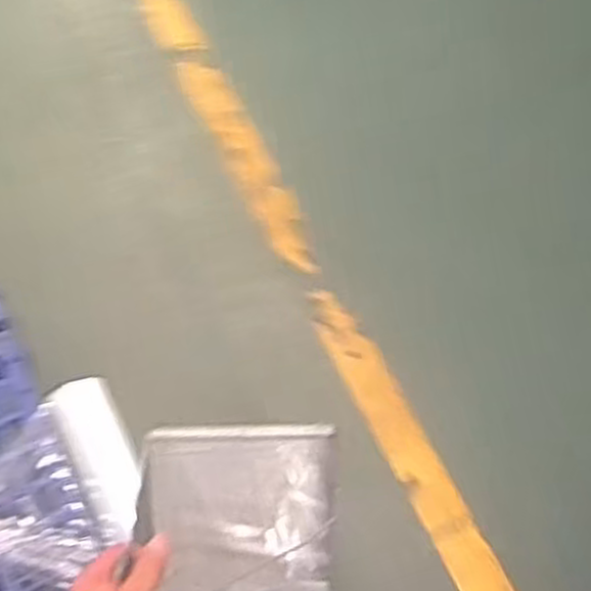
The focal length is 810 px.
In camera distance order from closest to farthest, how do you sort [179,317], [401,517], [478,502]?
[401,517], [179,317], [478,502]

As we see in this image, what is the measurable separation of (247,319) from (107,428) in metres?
0.347

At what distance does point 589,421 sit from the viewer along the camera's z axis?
1.808 metres

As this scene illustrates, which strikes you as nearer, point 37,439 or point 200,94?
point 37,439

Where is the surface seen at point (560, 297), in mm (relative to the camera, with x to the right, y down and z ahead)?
(587, 4, 1836)

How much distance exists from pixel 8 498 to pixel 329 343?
644 mm

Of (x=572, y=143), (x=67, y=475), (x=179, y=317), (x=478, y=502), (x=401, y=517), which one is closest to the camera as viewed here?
(x=67, y=475)

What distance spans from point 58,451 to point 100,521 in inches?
5.49

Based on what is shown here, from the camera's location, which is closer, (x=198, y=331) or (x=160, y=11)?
(x=198, y=331)

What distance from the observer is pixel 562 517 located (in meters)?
1.868

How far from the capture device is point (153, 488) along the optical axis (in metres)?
1.114

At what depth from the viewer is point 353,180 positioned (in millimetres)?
2258

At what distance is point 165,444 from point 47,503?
0.289 metres

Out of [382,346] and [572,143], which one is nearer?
[572,143]

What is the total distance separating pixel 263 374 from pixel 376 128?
95.1 cm

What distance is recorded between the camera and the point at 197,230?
160.3cm

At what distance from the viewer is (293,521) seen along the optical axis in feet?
3.702

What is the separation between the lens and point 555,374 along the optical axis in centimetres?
185.2

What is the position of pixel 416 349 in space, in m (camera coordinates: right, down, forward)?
(0.315, 0.142, 2.137)

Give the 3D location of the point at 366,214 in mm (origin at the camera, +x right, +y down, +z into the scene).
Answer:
(188, -217, 2184)

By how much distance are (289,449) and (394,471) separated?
15.37 inches

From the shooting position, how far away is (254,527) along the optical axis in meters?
1.136

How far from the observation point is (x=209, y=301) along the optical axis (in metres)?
1.590
